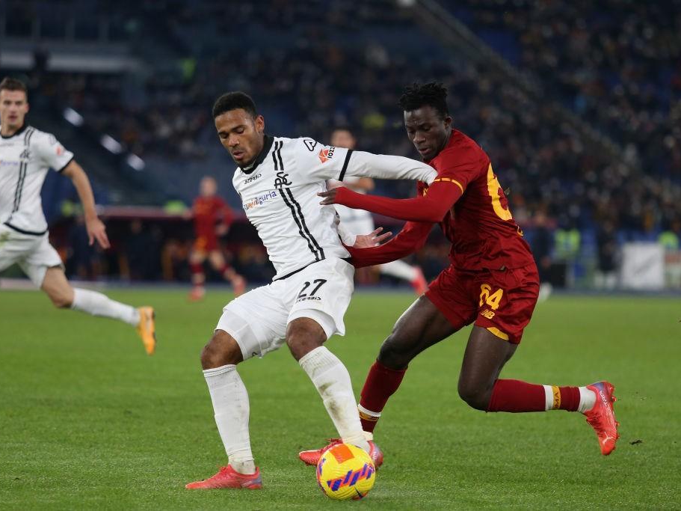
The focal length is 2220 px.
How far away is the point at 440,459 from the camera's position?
1347 cm

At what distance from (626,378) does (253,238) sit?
4166cm

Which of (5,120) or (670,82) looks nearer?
(5,120)

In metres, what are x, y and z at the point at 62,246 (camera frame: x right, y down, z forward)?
(-7.45, -0.24, 59.37)

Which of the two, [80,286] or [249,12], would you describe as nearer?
[80,286]

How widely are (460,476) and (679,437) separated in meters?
3.42

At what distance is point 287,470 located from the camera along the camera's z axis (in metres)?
12.5

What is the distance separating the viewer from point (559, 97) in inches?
3131

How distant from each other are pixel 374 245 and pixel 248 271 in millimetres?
49315

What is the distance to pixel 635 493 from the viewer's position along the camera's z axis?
37.5 feet

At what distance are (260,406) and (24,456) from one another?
202 inches

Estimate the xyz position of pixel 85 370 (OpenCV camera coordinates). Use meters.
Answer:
(-2.49, 1.13, 21.68)

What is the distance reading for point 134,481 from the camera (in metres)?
11.5

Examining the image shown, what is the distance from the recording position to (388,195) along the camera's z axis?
65183mm

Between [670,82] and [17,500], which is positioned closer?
[17,500]

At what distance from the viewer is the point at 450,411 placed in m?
17.7

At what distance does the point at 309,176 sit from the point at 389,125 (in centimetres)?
6224

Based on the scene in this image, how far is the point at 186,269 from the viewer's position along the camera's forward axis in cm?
6286

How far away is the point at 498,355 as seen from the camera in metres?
12.5

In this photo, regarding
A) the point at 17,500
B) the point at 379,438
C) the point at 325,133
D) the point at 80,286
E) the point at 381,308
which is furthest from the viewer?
the point at 325,133

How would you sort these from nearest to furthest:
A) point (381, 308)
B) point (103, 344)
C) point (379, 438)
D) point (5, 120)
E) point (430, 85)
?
point (430, 85)
point (379, 438)
point (5, 120)
point (103, 344)
point (381, 308)

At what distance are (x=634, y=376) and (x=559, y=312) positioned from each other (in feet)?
70.8

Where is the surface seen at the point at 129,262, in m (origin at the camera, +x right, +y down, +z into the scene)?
(-5.77, 0.20, 60.64)
